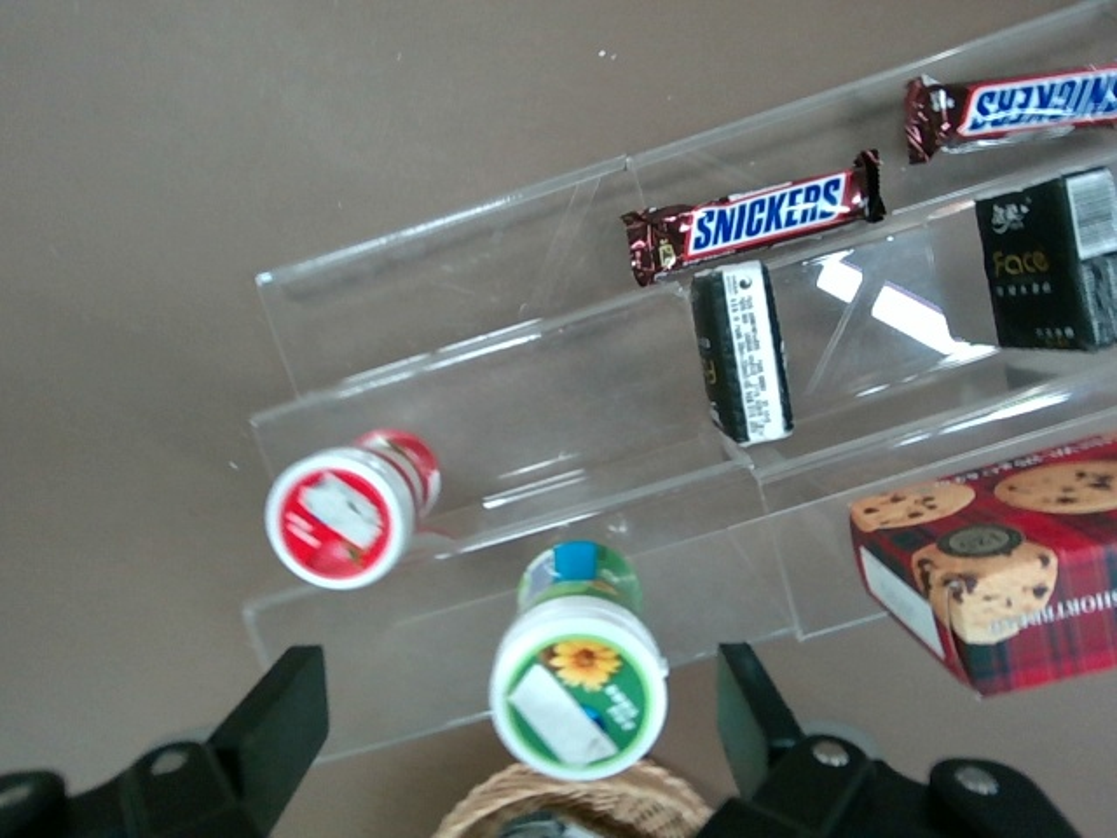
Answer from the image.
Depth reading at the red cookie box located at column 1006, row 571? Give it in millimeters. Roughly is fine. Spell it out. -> one hundred ninety-seven millimetres
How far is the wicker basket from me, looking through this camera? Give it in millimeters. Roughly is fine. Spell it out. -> four hundred thirty-three millimetres
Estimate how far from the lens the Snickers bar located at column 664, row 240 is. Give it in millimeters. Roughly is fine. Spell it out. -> three hundred seventy-four millimetres
